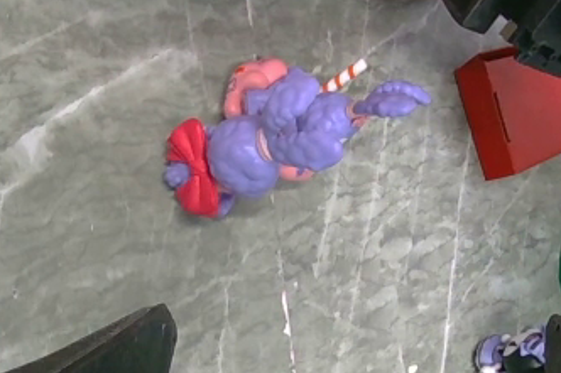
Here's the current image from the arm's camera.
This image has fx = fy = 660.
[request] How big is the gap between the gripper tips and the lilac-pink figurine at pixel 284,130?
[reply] Estimated at 14 centimeters.
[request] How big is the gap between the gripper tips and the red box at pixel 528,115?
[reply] Estimated at 35 centimeters.
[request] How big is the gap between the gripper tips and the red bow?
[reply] Estimated at 17 centimeters.
